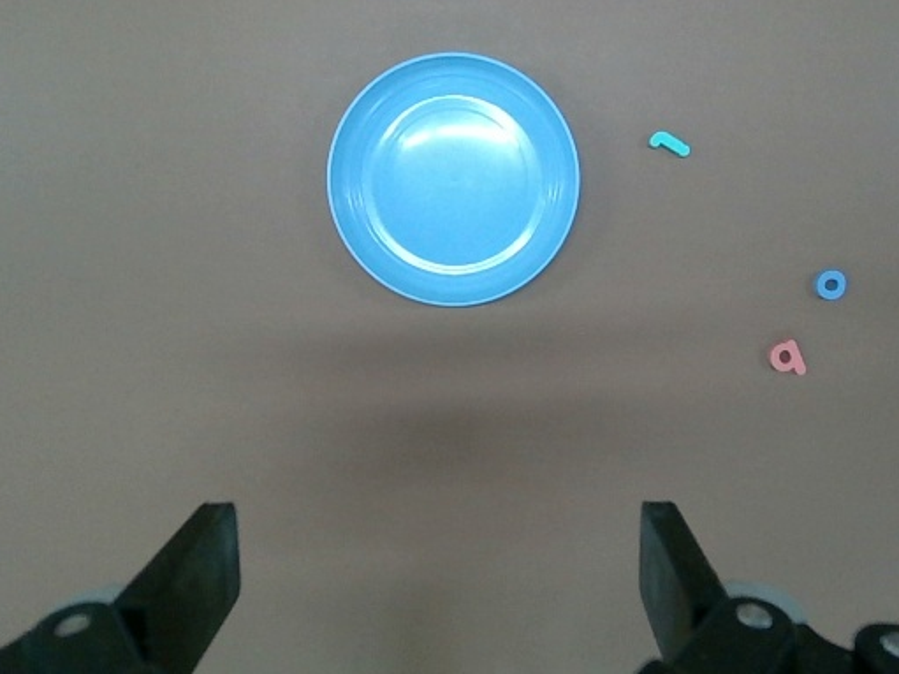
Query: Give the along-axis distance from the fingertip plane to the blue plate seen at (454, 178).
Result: It's 39.5 centimetres.
